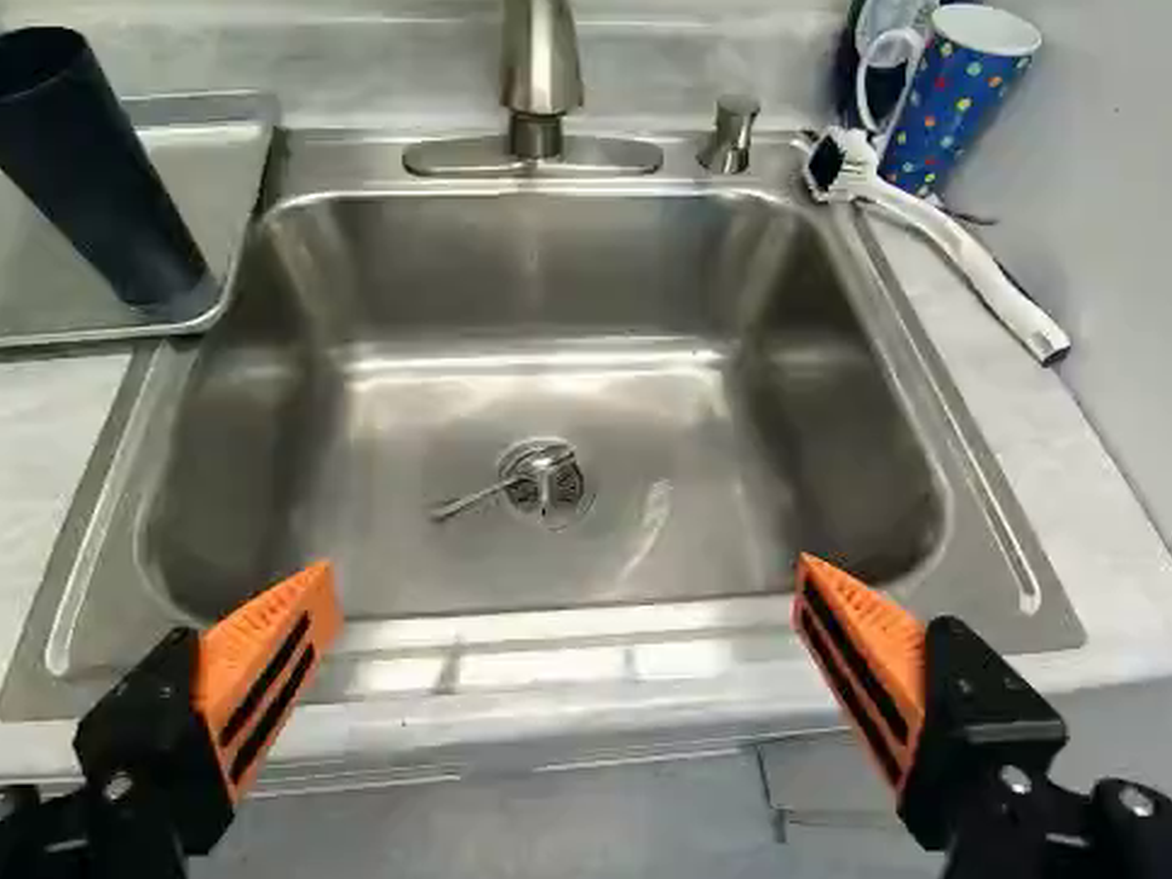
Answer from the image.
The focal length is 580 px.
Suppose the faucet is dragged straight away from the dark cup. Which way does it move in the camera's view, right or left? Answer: Right
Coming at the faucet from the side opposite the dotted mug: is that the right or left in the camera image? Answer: Left
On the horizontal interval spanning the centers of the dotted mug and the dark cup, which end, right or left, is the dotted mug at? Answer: Right
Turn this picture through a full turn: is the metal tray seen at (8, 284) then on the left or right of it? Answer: Left
